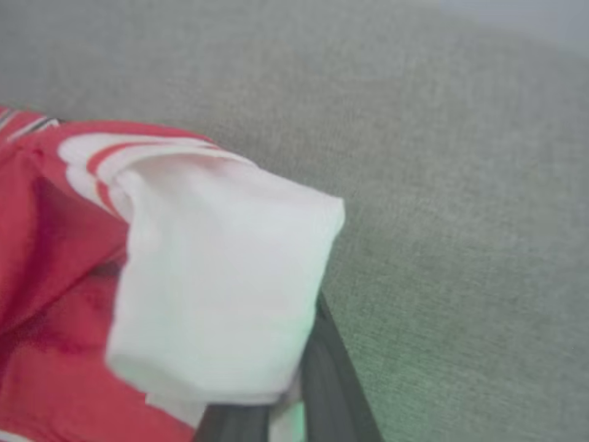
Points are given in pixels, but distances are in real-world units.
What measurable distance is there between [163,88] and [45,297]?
0.114 meters

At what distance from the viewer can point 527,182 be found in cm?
15.0

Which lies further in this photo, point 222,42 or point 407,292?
point 222,42

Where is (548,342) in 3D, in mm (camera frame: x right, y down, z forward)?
(110, 52, 133)

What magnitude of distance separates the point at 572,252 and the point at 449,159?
70 mm

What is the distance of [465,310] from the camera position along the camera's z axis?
0.134 meters

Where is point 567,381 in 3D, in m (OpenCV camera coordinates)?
(0.117, 0.069, 0.130)

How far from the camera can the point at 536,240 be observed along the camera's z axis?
14.3 cm

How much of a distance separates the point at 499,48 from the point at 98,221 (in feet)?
0.727

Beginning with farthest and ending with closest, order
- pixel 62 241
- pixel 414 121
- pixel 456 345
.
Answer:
pixel 414 121 > pixel 456 345 > pixel 62 241

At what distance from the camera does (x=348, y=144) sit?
5.96 inches

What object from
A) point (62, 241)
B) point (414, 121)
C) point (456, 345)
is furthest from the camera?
point (414, 121)

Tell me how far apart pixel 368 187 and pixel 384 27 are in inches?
3.92

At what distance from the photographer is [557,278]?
139 mm

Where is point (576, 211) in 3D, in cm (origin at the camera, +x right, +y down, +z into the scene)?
(13.5, -0.5, 14.7)

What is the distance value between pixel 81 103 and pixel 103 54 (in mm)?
33

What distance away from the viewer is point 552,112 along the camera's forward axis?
6.35 inches

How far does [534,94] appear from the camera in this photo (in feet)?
0.538

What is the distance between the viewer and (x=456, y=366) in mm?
129

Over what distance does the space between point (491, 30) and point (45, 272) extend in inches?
9.91

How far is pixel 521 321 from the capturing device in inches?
5.28

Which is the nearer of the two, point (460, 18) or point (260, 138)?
point (260, 138)

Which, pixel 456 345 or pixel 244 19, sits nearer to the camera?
pixel 456 345
